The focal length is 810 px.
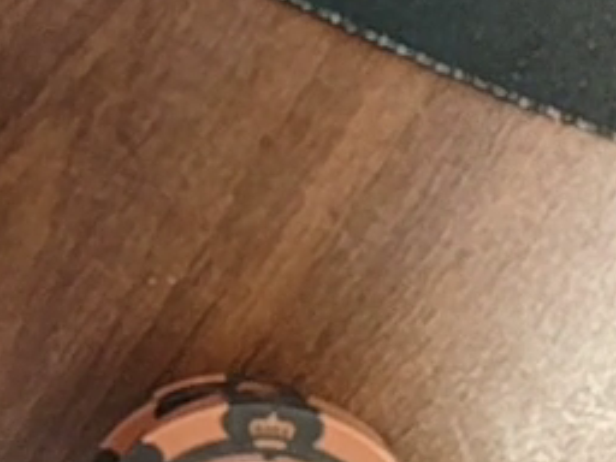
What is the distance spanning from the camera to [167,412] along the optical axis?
0.321ft

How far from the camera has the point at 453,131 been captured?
0.354 ft

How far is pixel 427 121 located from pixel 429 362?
0.108ft

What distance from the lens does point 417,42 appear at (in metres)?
0.105

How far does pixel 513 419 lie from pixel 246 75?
0.061m

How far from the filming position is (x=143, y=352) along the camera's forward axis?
111 millimetres

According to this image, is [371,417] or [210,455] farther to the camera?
[371,417]

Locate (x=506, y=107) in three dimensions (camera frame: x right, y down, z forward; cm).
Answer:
(2.7, -1.6, 10.7)

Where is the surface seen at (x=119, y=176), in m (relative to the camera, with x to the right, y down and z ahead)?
(-0.026, -0.007, 0.109)

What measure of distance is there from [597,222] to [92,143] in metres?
0.071

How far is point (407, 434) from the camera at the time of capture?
0.111 meters

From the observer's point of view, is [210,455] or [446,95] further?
[446,95]

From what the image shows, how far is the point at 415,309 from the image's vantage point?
0.110m

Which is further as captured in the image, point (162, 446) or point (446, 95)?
point (446, 95)

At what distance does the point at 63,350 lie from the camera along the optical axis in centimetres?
11.1

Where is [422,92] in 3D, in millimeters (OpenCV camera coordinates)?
(16, -18, 108)

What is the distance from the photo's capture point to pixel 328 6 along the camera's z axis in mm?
104

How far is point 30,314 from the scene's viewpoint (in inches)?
4.34

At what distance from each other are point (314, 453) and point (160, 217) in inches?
1.57

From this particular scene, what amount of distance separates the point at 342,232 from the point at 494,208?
2.1 centimetres
